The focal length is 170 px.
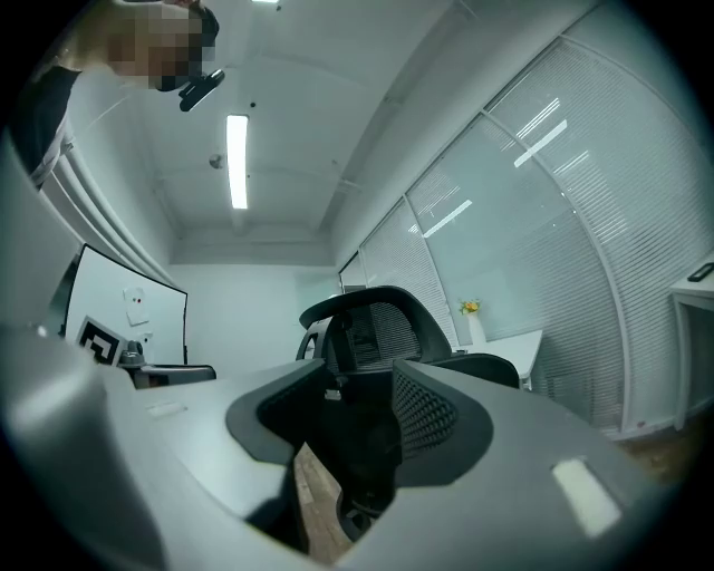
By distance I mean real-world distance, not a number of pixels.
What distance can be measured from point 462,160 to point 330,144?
1.636m

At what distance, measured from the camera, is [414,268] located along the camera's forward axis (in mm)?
1597

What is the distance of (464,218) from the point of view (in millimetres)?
1113

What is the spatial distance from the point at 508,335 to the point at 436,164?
4.906 feet

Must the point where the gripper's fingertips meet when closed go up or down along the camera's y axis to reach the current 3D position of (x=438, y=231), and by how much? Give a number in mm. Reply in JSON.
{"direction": "up", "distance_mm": 484}

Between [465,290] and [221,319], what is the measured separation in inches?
123.34

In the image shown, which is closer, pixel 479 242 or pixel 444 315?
pixel 479 242

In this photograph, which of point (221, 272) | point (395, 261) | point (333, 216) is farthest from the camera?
point (333, 216)

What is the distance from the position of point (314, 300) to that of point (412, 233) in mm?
2012

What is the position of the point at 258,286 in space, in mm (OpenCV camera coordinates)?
(-1656, 73, 2579)

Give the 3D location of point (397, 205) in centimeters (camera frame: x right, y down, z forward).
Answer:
(44.9, -84.9, 176.3)

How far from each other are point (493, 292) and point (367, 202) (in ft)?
6.402

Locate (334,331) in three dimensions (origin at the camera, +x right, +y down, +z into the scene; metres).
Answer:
(-0.042, 0.090, 0.295)

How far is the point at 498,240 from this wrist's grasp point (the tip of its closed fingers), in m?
1.279

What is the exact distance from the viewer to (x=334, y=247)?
11.154ft

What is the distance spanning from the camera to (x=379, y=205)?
2.023 metres

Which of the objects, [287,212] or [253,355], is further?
[287,212]

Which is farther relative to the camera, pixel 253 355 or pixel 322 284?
pixel 322 284

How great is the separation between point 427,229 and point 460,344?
3.337 ft

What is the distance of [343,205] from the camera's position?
299.3cm

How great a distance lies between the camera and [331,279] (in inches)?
125.96

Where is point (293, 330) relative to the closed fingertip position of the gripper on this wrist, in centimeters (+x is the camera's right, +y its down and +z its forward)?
(-101.5, 73.7, 245.8)

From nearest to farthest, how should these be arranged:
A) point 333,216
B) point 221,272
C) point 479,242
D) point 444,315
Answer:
point 479,242 < point 444,315 < point 221,272 < point 333,216

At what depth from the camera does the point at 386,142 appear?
181.4 cm

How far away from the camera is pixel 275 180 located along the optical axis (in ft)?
7.034

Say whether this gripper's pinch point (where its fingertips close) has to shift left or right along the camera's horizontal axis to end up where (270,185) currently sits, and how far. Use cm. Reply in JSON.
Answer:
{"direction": "left", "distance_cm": 132.3}

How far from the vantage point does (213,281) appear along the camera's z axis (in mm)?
2279
